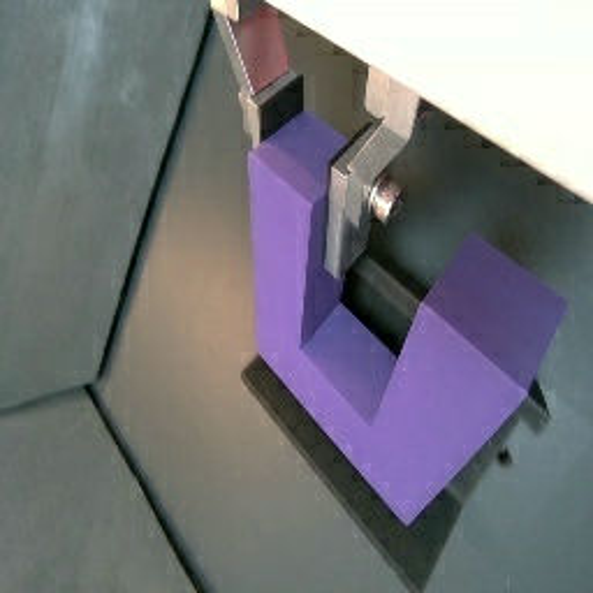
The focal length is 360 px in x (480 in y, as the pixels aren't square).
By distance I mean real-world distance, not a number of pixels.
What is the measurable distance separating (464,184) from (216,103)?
0.18 metres

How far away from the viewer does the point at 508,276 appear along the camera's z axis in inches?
4.11

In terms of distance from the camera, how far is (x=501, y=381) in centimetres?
9.1

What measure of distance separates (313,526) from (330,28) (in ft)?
0.70

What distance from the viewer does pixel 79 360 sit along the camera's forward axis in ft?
1.07

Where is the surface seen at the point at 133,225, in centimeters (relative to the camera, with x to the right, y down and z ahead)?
(-12.9, -4.3, 29.6)

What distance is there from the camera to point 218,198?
26.5 cm

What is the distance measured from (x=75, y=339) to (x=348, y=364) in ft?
0.88

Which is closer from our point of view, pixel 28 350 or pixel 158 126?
pixel 158 126

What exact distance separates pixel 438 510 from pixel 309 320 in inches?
3.84

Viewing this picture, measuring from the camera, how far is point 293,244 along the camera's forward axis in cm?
13.4

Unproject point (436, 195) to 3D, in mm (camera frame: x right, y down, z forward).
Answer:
(77, -39, 189)

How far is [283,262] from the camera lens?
5.67 inches

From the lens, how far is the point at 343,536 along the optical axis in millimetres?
219

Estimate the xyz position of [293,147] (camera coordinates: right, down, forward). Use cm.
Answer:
(0.1, -4.0, 12.9)

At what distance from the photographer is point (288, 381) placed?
0.19m

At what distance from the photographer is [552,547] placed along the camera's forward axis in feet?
0.54

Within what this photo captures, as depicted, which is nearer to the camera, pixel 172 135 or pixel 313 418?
pixel 313 418

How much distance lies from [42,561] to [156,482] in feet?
0.30

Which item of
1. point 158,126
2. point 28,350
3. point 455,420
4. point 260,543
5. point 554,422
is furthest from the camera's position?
point 28,350

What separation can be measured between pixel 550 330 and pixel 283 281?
0.09 meters

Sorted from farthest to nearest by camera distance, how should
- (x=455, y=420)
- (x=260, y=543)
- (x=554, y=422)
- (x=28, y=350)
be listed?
(x=28, y=350) → (x=260, y=543) → (x=554, y=422) → (x=455, y=420)

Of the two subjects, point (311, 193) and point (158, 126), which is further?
point (158, 126)
